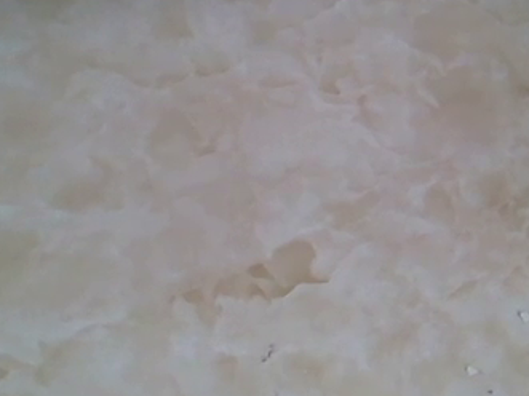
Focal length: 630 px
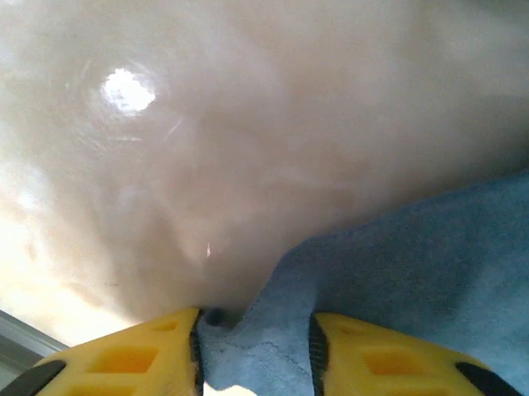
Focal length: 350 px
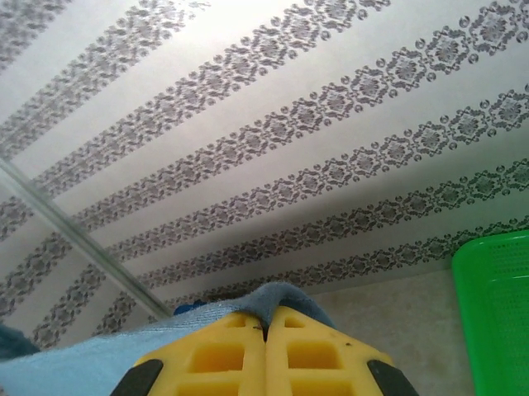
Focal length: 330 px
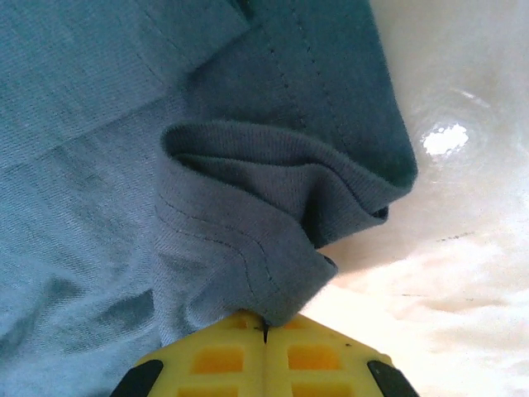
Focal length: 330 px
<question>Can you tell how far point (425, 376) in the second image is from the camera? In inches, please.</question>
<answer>2.4 inches</answer>
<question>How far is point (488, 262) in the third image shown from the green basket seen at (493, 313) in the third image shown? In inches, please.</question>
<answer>3.8 inches</answer>
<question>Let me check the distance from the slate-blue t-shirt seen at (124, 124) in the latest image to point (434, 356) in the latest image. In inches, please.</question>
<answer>4.8 inches</answer>
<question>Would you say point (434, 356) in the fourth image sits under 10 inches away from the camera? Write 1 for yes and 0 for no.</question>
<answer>1</answer>
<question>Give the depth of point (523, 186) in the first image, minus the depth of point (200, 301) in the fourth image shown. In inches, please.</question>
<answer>12.2 inches</answer>
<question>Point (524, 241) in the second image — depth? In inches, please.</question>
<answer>2.7 inches</answer>
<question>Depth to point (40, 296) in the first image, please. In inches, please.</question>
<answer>12.0 inches</answer>
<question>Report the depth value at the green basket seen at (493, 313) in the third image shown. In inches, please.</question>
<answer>24.0 inches</answer>
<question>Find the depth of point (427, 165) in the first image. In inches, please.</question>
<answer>15.1 inches</answer>
